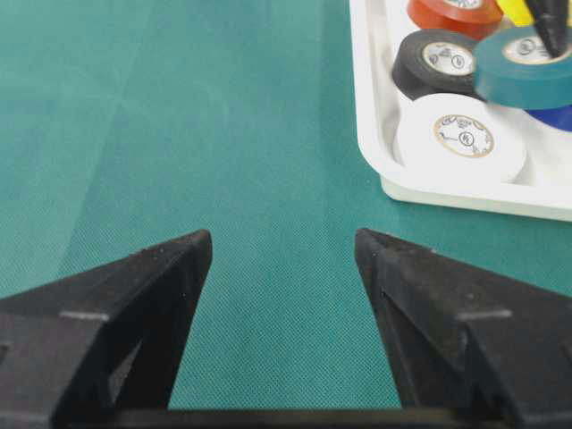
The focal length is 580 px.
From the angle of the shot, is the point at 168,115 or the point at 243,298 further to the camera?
the point at 168,115

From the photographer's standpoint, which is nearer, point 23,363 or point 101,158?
point 23,363

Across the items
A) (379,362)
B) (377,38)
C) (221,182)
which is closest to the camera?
(379,362)

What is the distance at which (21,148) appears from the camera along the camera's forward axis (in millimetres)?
325

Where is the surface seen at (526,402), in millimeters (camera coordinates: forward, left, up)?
(79, -33, -24)

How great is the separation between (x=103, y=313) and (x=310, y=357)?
0.608 ft

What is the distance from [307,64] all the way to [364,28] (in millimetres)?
45

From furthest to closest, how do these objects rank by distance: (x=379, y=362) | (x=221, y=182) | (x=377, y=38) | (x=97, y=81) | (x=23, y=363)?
(x=377, y=38)
(x=97, y=81)
(x=221, y=182)
(x=379, y=362)
(x=23, y=363)

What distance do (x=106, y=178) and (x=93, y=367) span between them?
0.822 feet

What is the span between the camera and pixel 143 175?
0.321m

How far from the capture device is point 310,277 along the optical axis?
0.290 m

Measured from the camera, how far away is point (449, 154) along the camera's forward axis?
1.067 feet

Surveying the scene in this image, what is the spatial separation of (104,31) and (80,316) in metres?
0.359

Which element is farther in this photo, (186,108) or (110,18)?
(110,18)

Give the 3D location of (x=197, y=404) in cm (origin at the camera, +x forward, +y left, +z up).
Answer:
(24.5, 3.6, -7.7)

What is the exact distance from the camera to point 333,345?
268 millimetres

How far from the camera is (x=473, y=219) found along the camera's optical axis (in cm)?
32.5

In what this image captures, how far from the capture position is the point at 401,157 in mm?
330

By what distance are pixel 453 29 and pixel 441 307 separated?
0.371 metres

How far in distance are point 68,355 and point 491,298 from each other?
68 mm

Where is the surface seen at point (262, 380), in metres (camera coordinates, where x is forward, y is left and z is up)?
(0.254, 0.009, -0.069)

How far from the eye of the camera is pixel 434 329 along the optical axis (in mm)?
104

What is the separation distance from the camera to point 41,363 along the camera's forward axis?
3.09 inches
